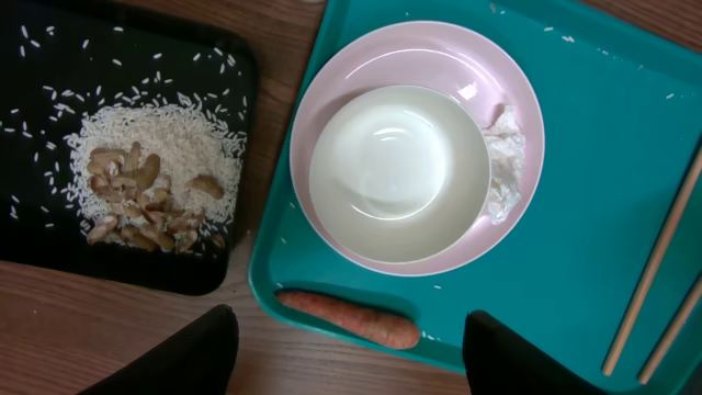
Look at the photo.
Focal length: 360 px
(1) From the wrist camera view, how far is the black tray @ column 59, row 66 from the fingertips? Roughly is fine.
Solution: 294mm, roughly.
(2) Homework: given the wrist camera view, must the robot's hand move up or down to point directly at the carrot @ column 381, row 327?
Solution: Head down to aim at the carrot @ column 381, row 327.
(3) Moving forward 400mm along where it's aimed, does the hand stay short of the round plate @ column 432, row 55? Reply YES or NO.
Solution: NO
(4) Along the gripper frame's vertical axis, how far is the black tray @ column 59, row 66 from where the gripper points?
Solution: The gripper's vertical error to the black tray @ column 59, row 66, expressed in its own frame, is 45mm up.
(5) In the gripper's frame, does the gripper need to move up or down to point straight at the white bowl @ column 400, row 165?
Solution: In the tool frame, pointing straight at the white bowl @ column 400, row 165 requires the gripper to move down.
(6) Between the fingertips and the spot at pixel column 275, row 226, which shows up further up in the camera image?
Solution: The spot at pixel column 275, row 226 is further up in the camera image.
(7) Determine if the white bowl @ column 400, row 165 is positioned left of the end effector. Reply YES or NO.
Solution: NO
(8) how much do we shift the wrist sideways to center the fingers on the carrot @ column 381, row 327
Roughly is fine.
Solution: For the carrot @ column 381, row 327: 24mm to the right.
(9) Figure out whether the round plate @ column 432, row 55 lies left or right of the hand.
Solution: Right.
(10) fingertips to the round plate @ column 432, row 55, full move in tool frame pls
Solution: It's 58mm to the right, 52mm up and 202mm forward.
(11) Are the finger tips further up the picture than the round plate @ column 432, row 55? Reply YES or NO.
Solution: NO.
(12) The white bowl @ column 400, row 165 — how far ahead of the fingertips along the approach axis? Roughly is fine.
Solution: Something like 188mm.
